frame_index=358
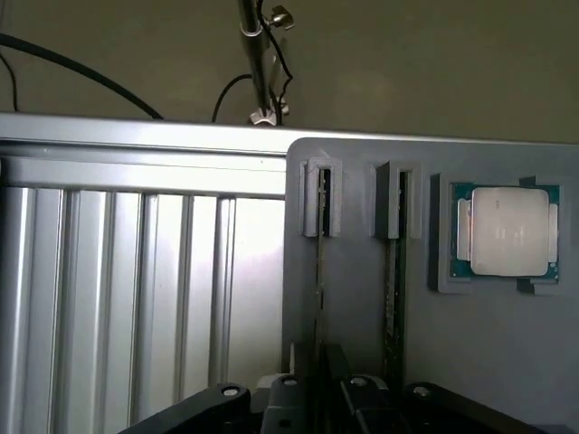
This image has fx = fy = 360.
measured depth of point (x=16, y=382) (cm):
17.7
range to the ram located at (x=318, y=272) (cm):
17.3
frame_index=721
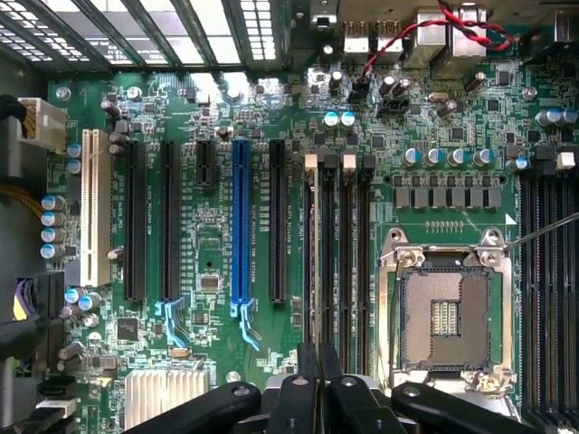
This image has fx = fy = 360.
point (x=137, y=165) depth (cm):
20.1
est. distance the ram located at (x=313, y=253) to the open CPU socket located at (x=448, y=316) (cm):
8.5
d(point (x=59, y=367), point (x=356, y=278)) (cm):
17.2
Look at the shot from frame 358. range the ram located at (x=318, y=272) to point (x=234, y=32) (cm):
105.7
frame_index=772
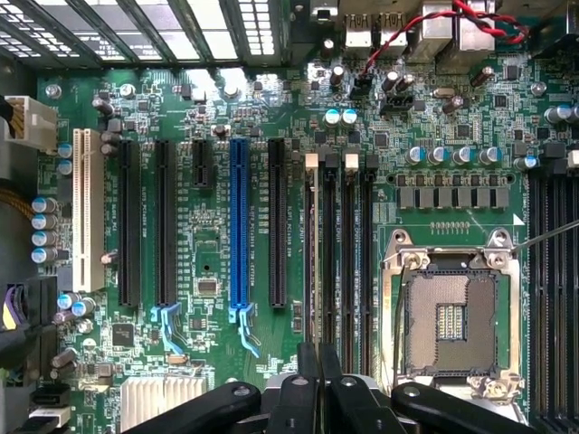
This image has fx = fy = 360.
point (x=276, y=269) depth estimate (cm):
19.5
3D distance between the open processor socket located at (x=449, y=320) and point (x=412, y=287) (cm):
2.7
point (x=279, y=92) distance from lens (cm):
19.9
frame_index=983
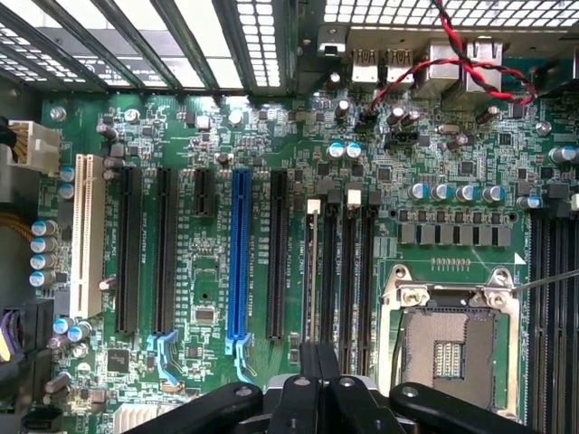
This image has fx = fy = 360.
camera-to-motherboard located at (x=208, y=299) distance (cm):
19.7
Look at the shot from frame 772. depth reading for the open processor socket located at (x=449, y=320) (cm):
19.5
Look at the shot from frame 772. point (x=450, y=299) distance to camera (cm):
19.5
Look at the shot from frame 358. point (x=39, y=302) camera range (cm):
17.9
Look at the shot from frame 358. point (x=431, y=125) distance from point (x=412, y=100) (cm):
9.0
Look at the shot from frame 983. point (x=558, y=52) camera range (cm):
17.7
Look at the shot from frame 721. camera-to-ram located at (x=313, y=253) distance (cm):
20.3
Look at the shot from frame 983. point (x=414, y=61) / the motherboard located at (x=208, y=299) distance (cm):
16.9
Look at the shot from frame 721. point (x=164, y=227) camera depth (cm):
20.3
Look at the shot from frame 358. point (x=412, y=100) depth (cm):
105.3
